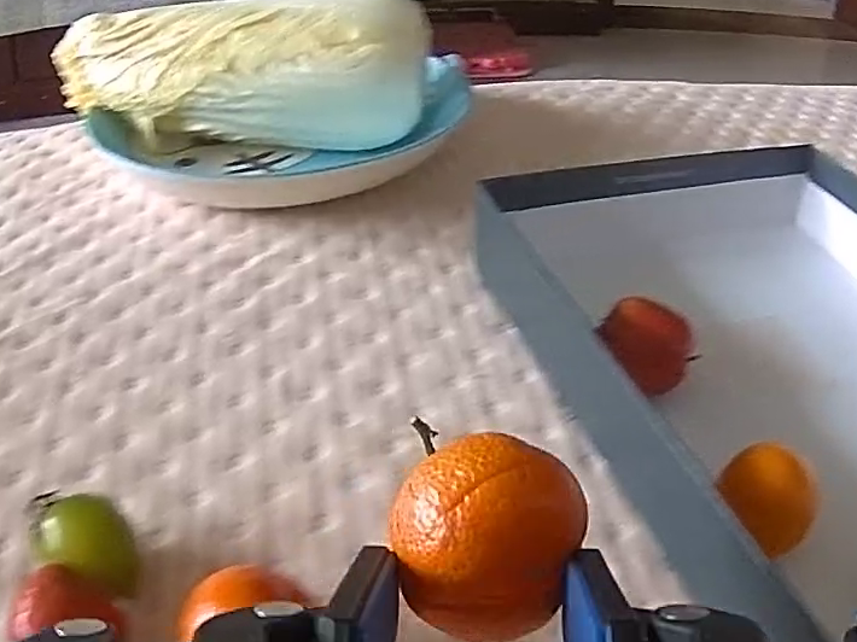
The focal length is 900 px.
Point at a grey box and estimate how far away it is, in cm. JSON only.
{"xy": [605, 398], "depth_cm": 27.2}
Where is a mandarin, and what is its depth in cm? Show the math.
Location: (487, 552)
Endpoints: (446, 634), (518, 439)
Span in the image = √((518 − 446)² + (634 − 439)²) = 208 px
Physical span ≈ 3.6 cm
Distance = focal length × physical span / span in the image = 900 × 3.6 / 208 = 15.6 cm
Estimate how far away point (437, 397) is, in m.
0.312
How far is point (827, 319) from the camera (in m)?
0.357
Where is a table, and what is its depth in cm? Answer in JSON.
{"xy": [0, 326], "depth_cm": 33.1}
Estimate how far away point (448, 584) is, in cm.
14.6
